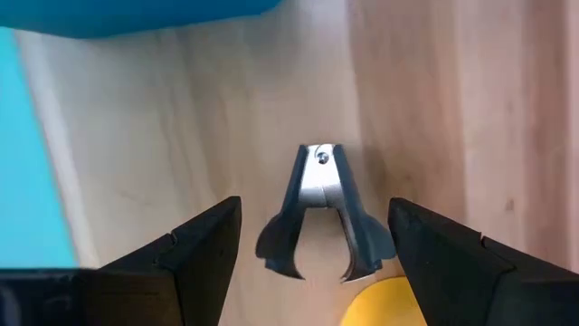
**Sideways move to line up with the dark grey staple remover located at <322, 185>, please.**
Right by 0.1 inches

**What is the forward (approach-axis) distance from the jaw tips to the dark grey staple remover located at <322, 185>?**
About 0.5 inches

